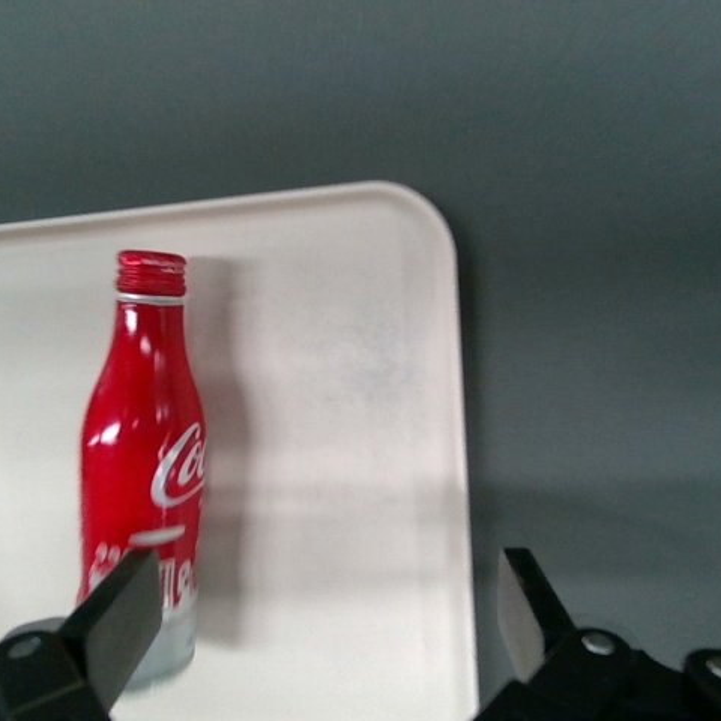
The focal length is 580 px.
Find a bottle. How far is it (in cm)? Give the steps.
Location: (146, 466)
Opposite edges: (79, 468), (204, 471)
Size in the image = √((204 − 79)² + (471 − 468)²) = 125 px
Actual size ≈ 5.4 cm
Distance from the camera = focal length × actual size ÷ size in the image = 580 × 5.4 ÷ 125 = 25.1 cm
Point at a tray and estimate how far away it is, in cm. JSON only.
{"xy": [338, 376], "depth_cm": 28.2}
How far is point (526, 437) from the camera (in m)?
0.270
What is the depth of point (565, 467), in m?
0.268
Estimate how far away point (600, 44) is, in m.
0.253
